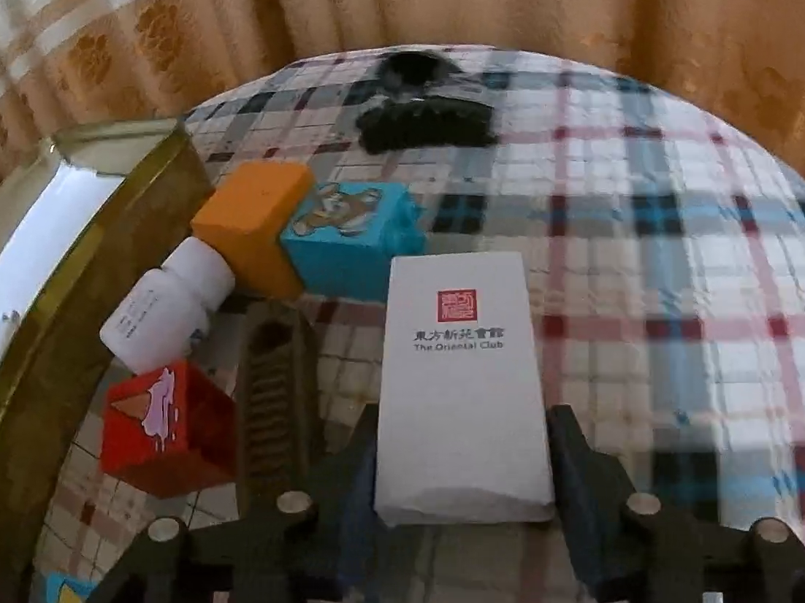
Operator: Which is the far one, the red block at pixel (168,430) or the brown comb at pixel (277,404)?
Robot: the brown comb
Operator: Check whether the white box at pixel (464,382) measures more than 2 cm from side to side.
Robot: yep
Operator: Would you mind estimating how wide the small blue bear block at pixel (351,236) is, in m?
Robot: 0.051 m
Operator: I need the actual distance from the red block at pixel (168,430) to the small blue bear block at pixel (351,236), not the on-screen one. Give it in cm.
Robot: 8.3 cm
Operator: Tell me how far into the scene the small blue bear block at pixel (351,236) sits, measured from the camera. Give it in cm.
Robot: 14.1 cm
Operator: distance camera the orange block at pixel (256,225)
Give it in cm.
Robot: 14.0 cm
